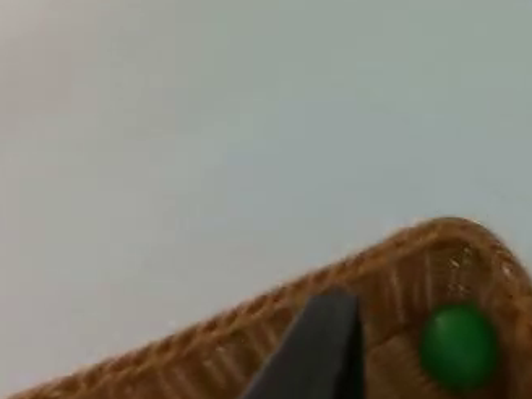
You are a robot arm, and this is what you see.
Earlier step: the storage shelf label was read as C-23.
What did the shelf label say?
The shelf label said C-23.
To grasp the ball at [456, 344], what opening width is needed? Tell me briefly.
4.4cm or so.
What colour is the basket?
The basket is brown.
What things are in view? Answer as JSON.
["woven basket", "green round object", "dark gripper finger", "pale surface"]
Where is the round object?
The round object is in the basket.
